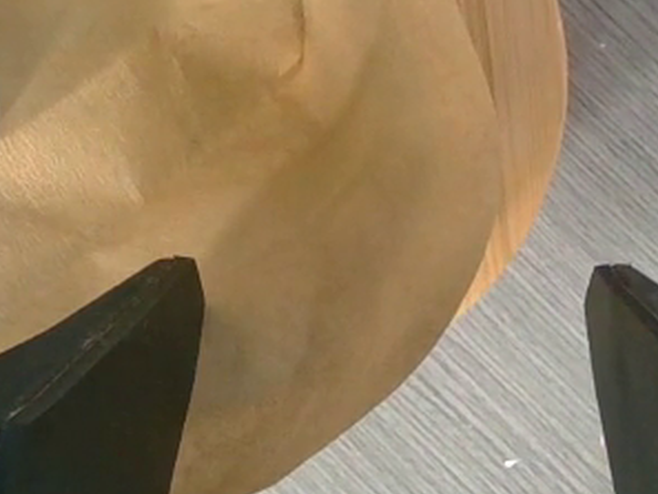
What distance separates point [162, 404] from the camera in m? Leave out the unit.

0.133

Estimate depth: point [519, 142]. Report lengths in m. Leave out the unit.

0.175

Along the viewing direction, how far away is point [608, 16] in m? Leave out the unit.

0.295

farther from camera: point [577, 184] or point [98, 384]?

point [577, 184]

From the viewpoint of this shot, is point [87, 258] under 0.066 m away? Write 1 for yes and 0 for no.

0

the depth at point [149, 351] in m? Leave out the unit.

0.126

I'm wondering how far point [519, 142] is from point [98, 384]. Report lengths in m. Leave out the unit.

0.097

